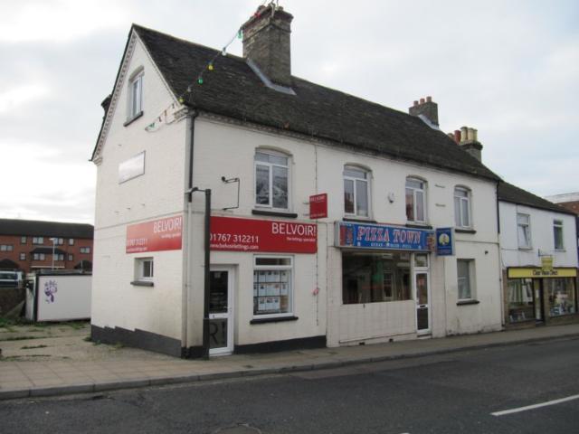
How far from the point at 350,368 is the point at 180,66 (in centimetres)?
938

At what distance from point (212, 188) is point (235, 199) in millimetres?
686

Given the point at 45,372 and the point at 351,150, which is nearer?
the point at 45,372

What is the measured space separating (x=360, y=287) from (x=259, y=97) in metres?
6.46

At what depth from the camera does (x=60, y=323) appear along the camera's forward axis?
2352cm

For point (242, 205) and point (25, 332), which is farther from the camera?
point (25, 332)

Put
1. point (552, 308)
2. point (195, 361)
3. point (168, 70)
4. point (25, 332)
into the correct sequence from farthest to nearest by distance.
point (552, 308)
point (25, 332)
point (168, 70)
point (195, 361)

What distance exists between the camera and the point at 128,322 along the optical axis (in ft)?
47.0

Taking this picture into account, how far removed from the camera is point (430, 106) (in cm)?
2336

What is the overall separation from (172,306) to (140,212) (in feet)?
11.2

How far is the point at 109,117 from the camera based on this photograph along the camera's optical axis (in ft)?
54.9

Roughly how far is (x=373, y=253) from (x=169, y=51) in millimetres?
8724

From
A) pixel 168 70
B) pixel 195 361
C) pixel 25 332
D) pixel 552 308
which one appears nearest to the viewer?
pixel 195 361

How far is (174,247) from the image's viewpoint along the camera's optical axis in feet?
39.8

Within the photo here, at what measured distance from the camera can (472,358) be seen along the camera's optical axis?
43.0 feet

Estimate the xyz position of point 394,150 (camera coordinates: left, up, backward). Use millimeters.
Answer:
(-3439, 2169, -16266)

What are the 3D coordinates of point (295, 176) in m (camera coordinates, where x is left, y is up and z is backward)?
(-0.16, 1.12, -13.85)

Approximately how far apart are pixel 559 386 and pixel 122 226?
12.1m

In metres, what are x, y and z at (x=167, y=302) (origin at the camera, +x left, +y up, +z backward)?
(2.99, -2.10, -12.26)

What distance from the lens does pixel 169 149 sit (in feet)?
42.0

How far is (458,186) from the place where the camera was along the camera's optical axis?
62.5ft

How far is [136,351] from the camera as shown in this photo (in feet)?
42.3

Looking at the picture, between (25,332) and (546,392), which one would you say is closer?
(546,392)
